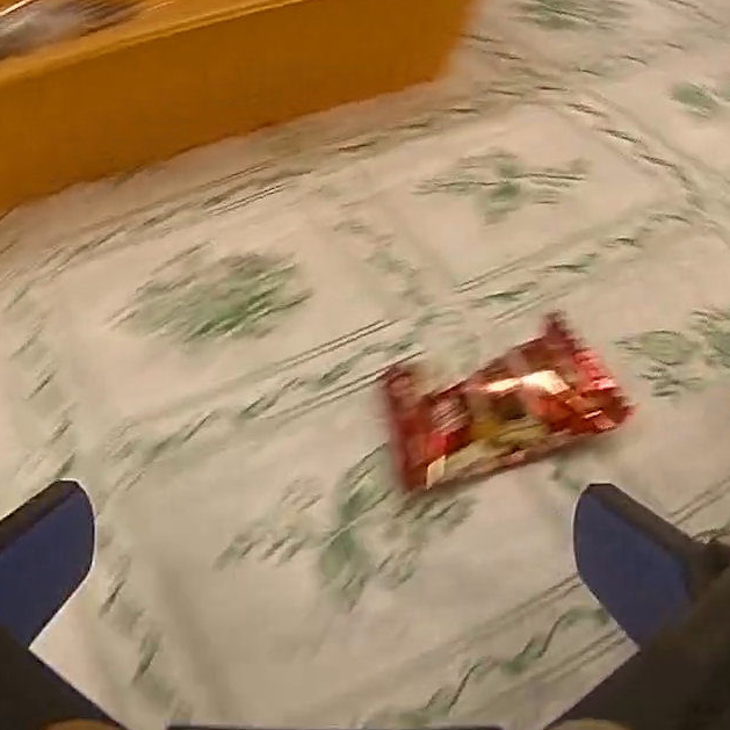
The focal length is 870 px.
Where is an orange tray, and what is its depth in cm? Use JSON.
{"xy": [225, 50], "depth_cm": 26.0}
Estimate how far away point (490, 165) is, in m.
0.27
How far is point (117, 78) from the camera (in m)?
0.25
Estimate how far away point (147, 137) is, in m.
0.28
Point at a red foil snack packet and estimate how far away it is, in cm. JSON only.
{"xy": [547, 395], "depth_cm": 19.2}
